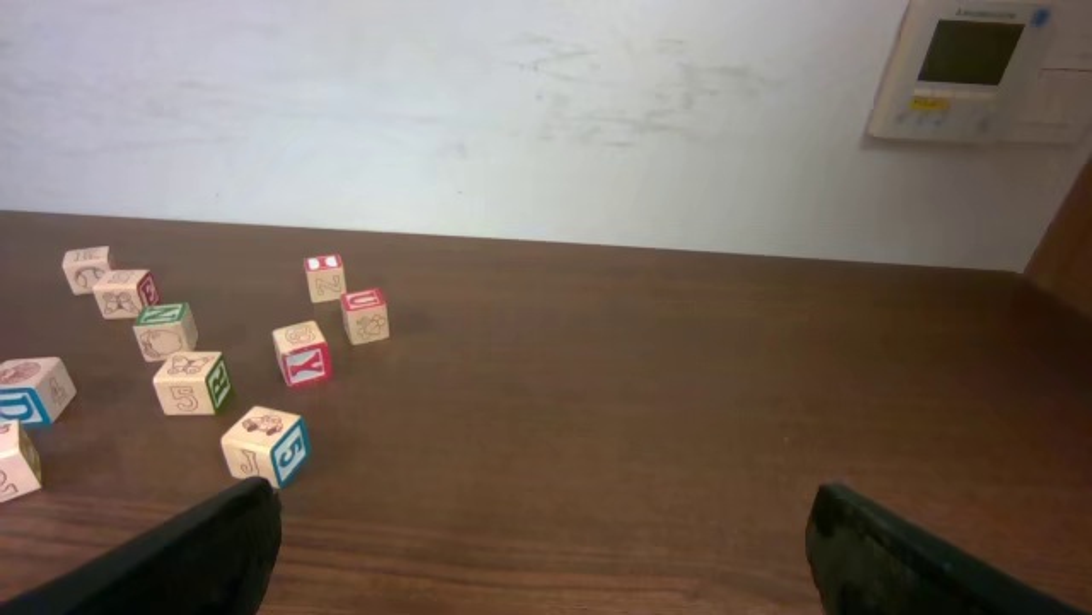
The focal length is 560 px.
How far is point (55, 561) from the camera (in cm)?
25.9
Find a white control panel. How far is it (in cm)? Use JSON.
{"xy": [976, 69], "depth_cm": 51.7}
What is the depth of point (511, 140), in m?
0.573
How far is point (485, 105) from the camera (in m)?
0.554
